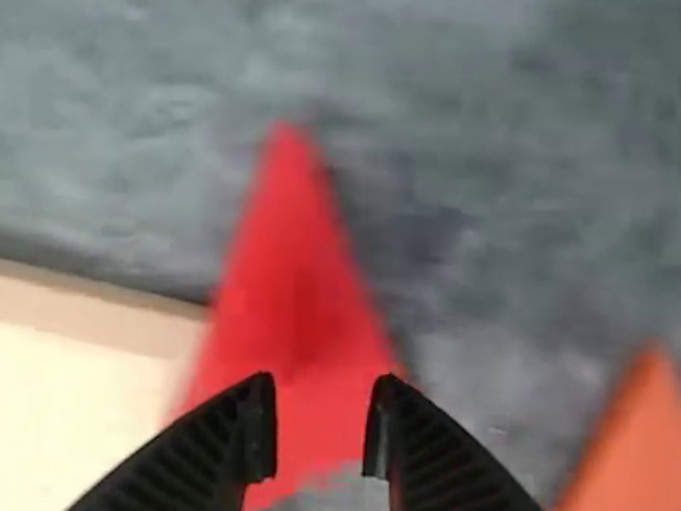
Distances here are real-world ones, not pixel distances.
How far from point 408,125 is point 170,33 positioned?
4.8cm

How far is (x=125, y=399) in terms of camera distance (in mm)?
145

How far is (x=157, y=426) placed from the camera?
147mm

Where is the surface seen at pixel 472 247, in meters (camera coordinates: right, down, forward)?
(0.027, -0.002, 0.140)

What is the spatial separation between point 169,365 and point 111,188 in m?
0.038

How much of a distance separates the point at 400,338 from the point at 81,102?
0.080 meters

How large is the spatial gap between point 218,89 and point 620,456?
112mm

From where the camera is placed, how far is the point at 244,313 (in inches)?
5.55

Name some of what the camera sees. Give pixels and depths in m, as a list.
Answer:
- red triangle [289,275]: 0.140 m

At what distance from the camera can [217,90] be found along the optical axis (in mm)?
133

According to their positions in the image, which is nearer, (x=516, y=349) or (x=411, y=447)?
(x=411, y=447)

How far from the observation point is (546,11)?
0.129 meters

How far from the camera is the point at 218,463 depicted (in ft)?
0.330

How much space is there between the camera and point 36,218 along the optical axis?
139mm

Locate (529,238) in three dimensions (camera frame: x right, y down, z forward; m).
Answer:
(0.039, -0.003, 0.139)

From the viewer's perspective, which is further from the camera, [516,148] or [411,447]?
[516,148]

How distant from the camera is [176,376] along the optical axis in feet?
0.450
